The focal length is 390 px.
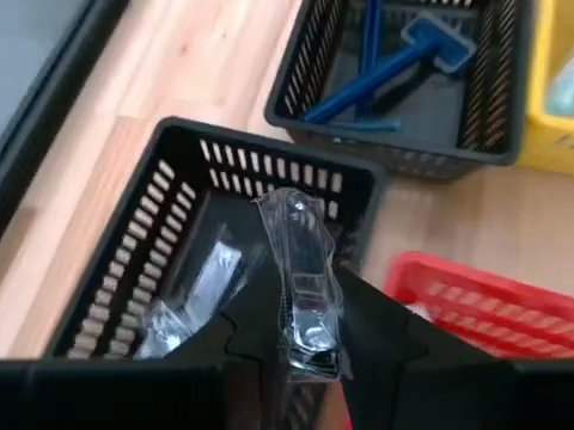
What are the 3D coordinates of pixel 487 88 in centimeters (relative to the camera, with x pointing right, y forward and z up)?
(10.5, 20.8, 6.6)

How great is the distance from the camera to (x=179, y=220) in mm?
218

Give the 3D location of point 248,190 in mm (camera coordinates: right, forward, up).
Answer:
(-22, 220, 14)

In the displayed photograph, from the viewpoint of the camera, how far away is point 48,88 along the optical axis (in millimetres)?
264

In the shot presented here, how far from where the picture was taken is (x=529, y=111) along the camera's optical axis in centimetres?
17.1

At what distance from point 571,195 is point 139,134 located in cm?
26.3

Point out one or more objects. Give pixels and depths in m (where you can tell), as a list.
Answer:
- clear-wrapped packet (298, 258)
- black basket (122, 281): 0.187 m

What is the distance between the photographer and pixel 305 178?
19.3cm

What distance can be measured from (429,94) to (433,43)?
0.031 meters

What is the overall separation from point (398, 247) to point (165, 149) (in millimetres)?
134

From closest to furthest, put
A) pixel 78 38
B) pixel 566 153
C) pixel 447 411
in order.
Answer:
1. pixel 447 411
2. pixel 566 153
3. pixel 78 38

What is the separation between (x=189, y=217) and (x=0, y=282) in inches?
5.08

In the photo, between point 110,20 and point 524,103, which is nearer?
point 524,103

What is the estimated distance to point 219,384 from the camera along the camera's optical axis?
0.036 meters

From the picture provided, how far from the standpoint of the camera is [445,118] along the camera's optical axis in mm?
237

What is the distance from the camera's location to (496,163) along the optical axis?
0.551 feet

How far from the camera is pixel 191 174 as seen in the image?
0.216 meters

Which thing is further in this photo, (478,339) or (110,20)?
(110,20)
